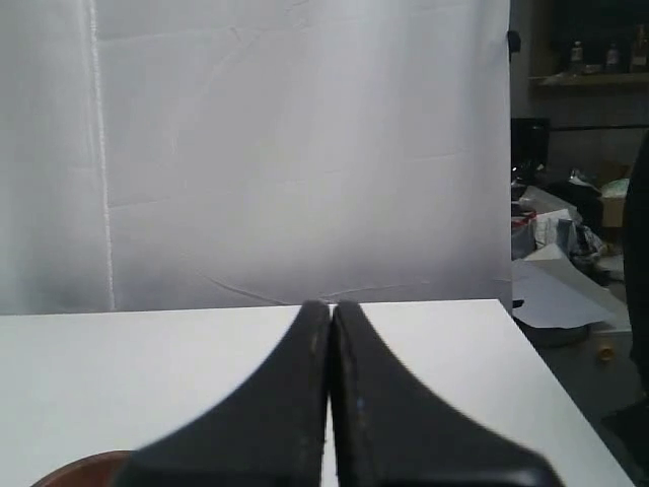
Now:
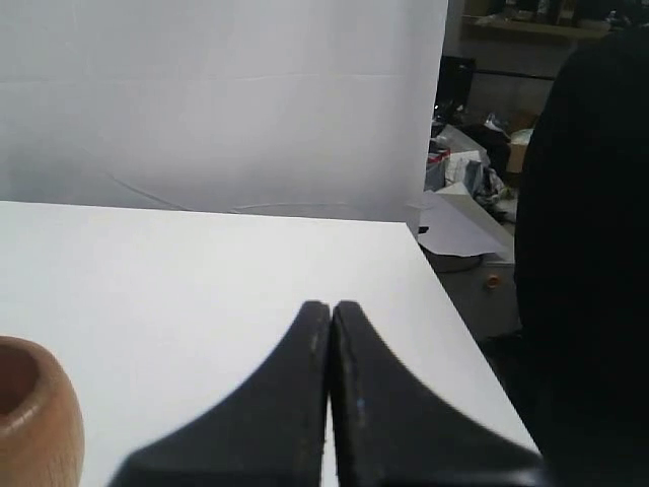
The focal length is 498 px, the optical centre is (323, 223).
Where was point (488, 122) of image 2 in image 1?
[573, 178]
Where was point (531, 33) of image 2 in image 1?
[605, 85]
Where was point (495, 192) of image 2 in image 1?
[593, 250]
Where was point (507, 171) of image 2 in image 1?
[603, 227]
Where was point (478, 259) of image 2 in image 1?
[584, 329]
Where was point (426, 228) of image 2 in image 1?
[521, 302]
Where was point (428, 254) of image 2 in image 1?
[527, 328]
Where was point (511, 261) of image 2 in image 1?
[625, 328]
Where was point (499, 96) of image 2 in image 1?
[581, 151]
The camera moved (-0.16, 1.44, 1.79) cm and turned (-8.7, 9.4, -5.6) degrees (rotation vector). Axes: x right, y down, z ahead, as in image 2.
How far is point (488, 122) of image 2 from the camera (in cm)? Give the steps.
Match in image 1: (573, 178)
Lens distortion: small
Without the rotation = (573, 178) rotated by (8.7, -9.4, 5.6) degrees = (488, 126)
Shift in y = 126 - 122 = 4 px, too small to triangulate
Estimated depth ~ 305.2 cm
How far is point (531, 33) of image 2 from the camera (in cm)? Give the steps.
Match in image 1: (605, 85)
Lens distortion: small
Without the rotation = (605, 85) rotated by (8.7, -9.4, 5.6) degrees = (531, 38)
Shift in y = 38 - 33 = 5 px, too small to triangulate
Estimated depth ~ 289.9 cm
